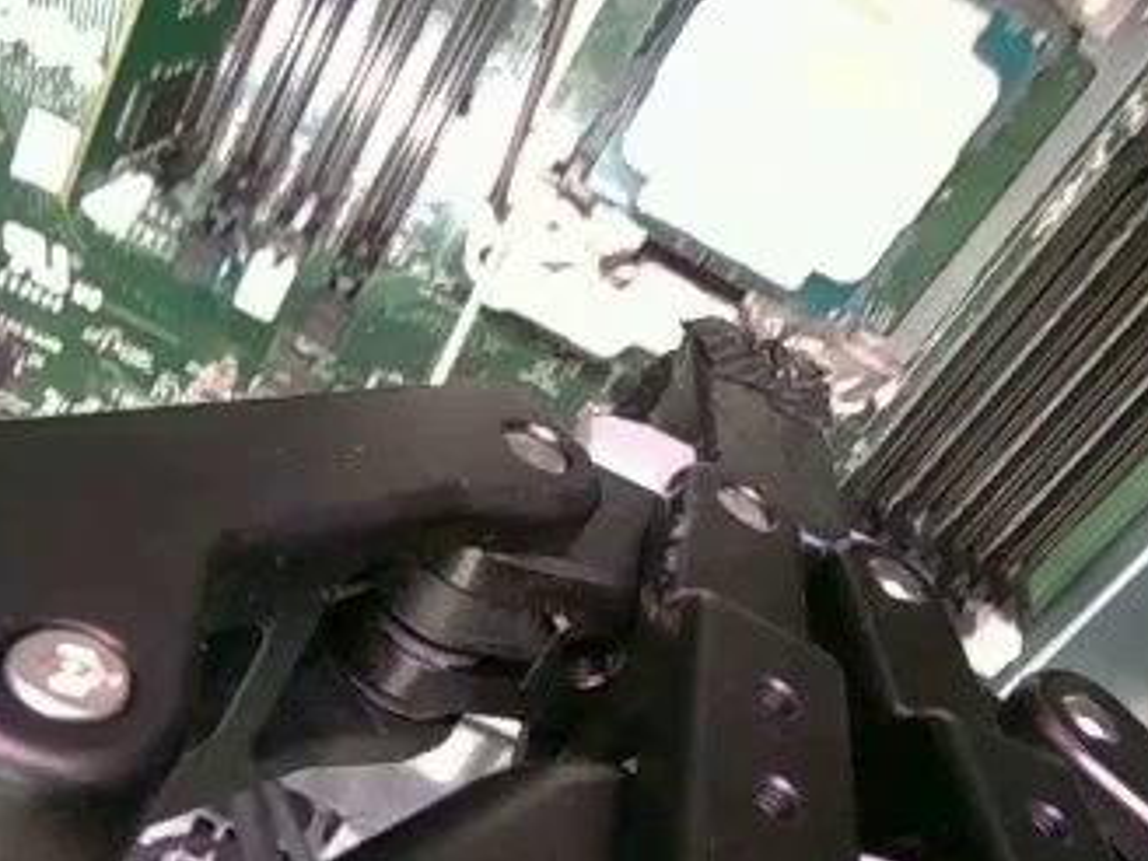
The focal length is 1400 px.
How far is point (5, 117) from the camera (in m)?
0.213
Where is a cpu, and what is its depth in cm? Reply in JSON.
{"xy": [831, 82], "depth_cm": 19.5}
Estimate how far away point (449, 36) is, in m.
0.201
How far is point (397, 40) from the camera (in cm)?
20.1
